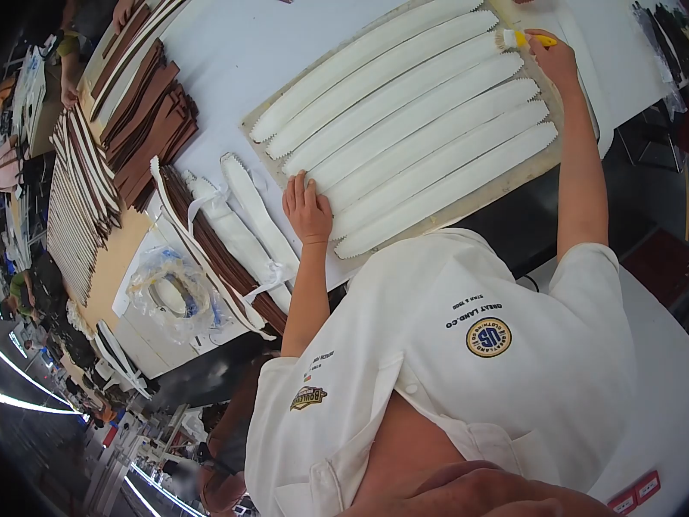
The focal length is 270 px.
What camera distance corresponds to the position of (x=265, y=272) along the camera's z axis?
2.058 ft

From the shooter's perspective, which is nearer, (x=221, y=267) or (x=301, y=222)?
(x=301, y=222)

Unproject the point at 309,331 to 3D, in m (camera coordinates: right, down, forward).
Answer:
(-0.061, 0.128, 0.451)

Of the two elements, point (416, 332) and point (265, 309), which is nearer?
point (416, 332)

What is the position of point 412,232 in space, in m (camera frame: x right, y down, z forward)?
(0.145, -0.056, 0.550)

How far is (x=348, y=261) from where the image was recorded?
0.611 metres

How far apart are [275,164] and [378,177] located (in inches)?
8.59

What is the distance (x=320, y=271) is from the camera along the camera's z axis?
21.42 inches

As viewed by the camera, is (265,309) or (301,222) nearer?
(301,222)

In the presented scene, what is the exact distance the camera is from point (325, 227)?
0.553m

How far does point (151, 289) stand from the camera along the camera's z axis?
681mm

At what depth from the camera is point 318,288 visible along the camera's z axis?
514 mm

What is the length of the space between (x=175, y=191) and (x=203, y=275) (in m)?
0.238

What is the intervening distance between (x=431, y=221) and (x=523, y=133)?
11.18 inches

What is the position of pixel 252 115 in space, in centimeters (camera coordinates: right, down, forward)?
(-19.8, -29.5, 47.4)

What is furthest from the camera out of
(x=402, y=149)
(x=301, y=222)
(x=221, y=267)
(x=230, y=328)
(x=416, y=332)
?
(x=230, y=328)

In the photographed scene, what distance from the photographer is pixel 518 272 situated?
873 mm

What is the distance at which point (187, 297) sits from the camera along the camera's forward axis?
0.696m

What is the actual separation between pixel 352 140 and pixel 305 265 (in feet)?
0.876

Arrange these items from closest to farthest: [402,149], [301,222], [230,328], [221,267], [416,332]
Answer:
[416,332] < [402,149] < [301,222] < [221,267] < [230,328]

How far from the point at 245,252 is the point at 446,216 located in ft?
1.524

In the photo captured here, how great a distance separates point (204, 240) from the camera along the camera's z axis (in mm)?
573

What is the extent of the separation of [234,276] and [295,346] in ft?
0.937
